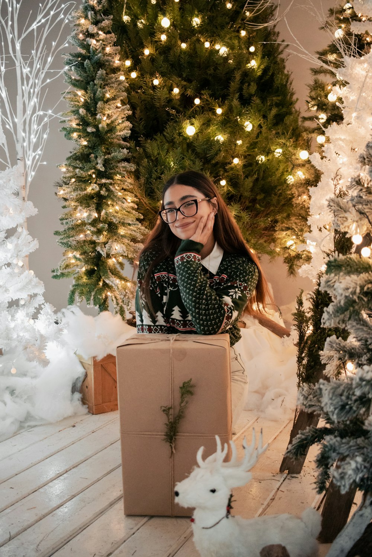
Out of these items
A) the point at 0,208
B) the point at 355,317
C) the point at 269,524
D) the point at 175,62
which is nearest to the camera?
the point at 355,317

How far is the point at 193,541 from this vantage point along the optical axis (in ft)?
4.71

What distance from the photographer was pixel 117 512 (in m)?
1.60

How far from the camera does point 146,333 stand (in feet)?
5.78

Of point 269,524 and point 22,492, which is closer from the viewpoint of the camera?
point 269,524

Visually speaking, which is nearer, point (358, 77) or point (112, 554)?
point (112, 554)

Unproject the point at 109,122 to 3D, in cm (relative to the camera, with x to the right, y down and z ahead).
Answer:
(-43, -87, 257)

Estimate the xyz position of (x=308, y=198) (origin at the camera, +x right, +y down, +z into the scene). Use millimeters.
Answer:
(780, -509, 2938)

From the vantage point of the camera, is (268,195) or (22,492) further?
(268,195)

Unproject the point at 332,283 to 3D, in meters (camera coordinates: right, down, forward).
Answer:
(0.33, 0.01, 1.04)

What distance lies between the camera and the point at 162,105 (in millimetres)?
2822

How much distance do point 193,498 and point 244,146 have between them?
2123mm

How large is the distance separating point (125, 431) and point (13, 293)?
1248 mm

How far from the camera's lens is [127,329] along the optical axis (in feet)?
8.75

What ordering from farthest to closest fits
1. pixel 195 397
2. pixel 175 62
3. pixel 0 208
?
pixel 175 62 → pixel 0 208 → pixel 195 397

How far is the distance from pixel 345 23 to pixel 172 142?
1.14 meters

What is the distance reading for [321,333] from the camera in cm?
172

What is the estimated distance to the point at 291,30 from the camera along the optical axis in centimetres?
354

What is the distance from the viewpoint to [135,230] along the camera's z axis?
266 cm

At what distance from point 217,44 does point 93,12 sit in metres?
0.75

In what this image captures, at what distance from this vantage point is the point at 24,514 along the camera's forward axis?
1.60m

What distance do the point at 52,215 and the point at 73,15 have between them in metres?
1.95

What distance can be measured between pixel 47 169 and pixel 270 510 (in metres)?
3.43
